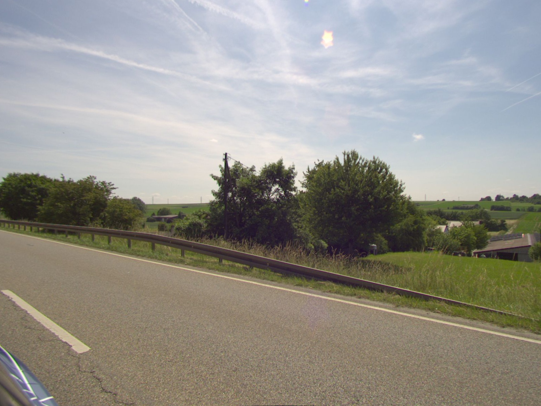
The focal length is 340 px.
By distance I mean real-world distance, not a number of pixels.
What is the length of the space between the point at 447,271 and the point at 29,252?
73.5 ft

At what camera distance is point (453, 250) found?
57321mm

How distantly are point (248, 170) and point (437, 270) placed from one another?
21.5m

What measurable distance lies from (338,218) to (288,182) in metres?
12.1

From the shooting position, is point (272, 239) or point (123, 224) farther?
point (272, 239)

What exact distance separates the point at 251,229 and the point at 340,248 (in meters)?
21.8

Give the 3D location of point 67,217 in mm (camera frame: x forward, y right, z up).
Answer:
(24468, -14264, -984)

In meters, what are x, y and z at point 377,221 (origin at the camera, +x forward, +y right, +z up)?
(24.01, 7.73, -1.31)

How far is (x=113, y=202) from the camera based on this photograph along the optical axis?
24681mm

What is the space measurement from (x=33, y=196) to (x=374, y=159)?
62.9m

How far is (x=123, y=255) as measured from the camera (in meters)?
12.0

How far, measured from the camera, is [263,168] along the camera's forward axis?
116 ft

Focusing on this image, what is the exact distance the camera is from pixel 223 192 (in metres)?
35.5

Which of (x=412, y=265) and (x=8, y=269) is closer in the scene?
(x=8, y=269)

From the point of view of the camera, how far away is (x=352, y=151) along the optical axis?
26124mm

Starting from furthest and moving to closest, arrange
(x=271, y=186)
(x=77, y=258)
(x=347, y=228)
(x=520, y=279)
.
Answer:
1. (x=271, y=186)
2. (x=347, y=228)
3. (x=520, y=279)
4. (x=77, y=258)

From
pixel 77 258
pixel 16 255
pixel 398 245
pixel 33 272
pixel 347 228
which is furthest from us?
pixel 398 245

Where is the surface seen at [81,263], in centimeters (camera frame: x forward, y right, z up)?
(998, -541, -168)

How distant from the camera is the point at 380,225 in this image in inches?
915

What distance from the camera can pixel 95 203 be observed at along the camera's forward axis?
83.3ft

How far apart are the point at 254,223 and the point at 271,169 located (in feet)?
19.8

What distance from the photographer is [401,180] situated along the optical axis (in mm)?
25023

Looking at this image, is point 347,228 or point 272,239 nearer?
point 347,228
